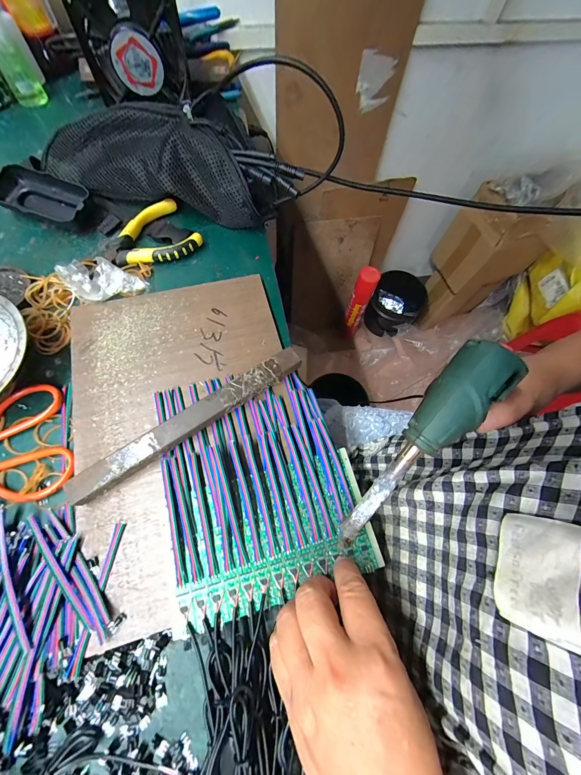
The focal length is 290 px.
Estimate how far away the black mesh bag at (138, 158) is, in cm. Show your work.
Edge pixels: (40, 162), (261, 217)
Actual size ≈ 26.3 cm
Size in the image = √((261 − 40)² + (217 − 162)²) = 228 px
Distance = focal length × actual size ÷ size in the image = 290 × 26.3 ÷ 228 = 33.5 cm
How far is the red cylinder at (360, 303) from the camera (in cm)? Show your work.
Edge pixels: (374, 267), (347, 328)
Actual size ≈ 22.6 cm
Size in the image = √((374 − 347)² + (328 − 267)²) = 67 px
Distance = focal length × actual size ÷ size in the image = 290 × 22.6 ÷ 67 = 97.8 cm
